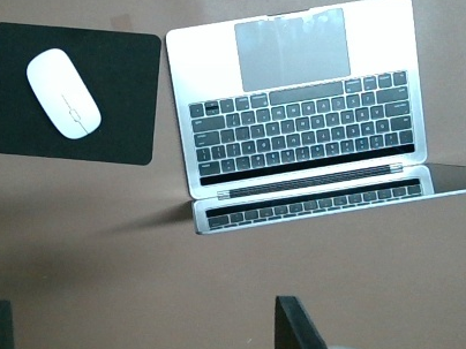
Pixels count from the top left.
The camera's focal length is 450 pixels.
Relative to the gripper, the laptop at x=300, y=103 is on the right.
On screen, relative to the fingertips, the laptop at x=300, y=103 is higher.
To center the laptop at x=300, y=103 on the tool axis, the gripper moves 0.17 m to the right and 0.07 m up.
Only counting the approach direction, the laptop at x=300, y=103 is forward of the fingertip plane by 0.40 m.
